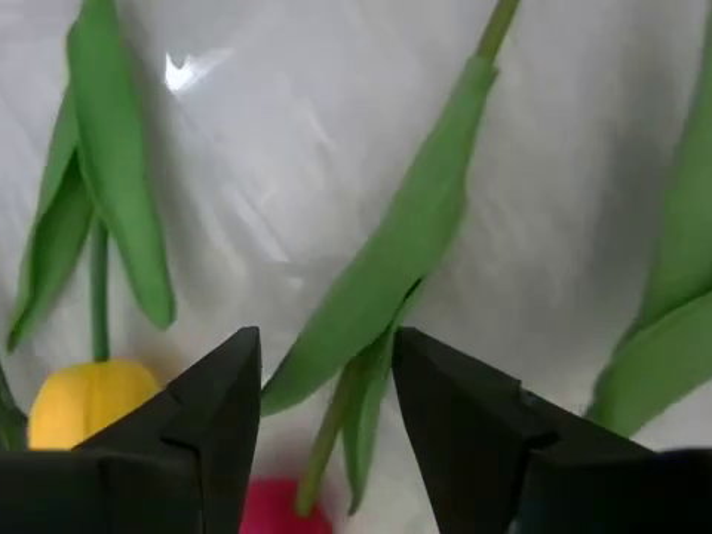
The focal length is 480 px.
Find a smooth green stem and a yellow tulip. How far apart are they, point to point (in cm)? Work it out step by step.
Smooth green stem: pixel (98, 235), depth: about 13.4 cm
Yellow tulip: pixel (92, 392), depth: about 11.9 cm
Difference in the image plane: about 4.0 cm
Depth difference = 13.4 - 11.9 = 1.5 cm
Straight-line distance = sqrt(difference in the image plane^2 + depth difference^2) = sqrt(4.0^2 + 1.5^2) = 4.3 cm
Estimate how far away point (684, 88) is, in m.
0.102
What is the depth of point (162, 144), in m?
0.133
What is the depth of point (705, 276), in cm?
9.1
